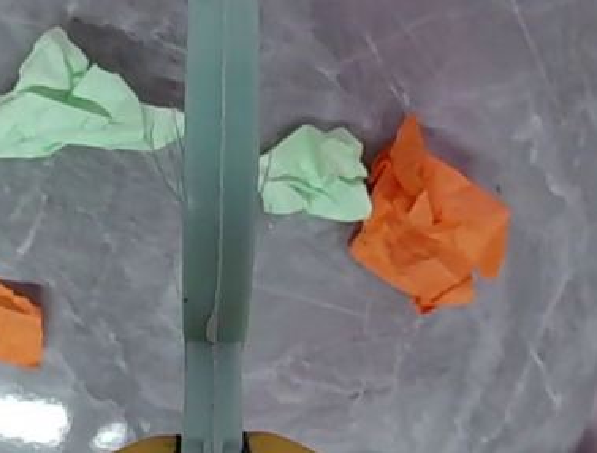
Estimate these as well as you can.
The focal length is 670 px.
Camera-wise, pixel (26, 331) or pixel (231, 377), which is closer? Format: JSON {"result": "pixel (231, 377)"}
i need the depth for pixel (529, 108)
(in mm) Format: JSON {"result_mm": 343}
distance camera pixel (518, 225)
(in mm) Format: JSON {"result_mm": 351}
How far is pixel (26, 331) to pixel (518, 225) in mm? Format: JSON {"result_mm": 252}
